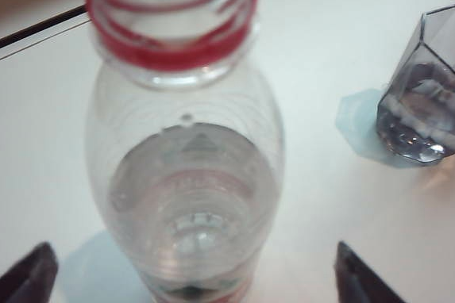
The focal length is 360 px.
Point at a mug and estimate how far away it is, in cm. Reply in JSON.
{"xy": [433, 93], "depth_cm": 24.2}
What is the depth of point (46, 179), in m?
0.279
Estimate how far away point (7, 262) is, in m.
0.242
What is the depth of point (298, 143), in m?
0.305
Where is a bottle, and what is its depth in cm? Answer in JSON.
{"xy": [185, 161], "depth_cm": 29.2}
